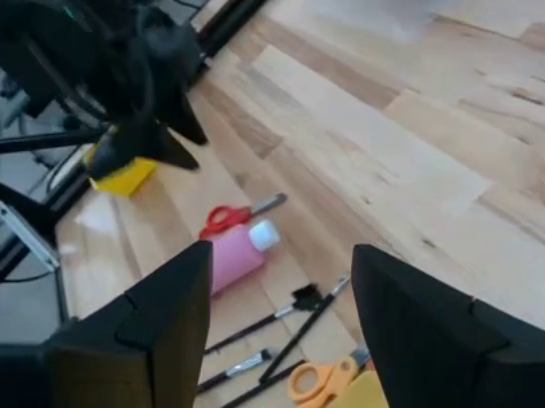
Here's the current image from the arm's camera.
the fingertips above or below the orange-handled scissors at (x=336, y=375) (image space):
above
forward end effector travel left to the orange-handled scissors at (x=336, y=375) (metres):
0.185
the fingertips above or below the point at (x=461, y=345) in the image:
above
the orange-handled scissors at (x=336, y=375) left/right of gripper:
right
